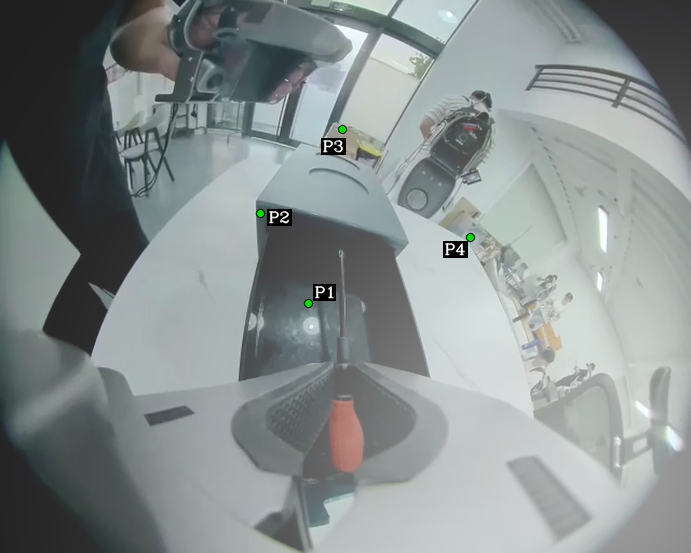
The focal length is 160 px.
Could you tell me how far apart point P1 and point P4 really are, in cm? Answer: roughly 349.4 centimeters
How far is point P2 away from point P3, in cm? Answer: approx 292.1 centimeters
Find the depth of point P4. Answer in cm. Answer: The camera is 258.2 centimeters from point P4.
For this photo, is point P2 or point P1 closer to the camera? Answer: Point P2 is closest.
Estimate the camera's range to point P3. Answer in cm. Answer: Approximately 197.4 centimeters.
